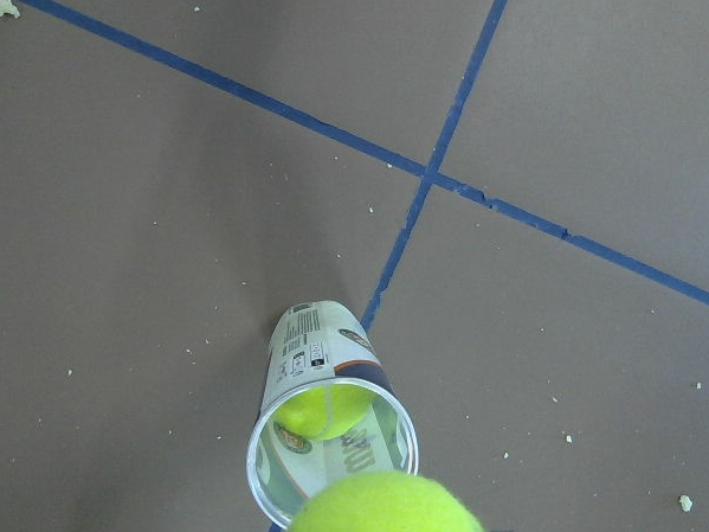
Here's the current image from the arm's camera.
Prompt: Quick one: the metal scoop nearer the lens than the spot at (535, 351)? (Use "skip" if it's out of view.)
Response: skip

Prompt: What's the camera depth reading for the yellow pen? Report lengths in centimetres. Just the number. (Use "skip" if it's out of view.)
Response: skip

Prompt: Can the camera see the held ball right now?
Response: yes

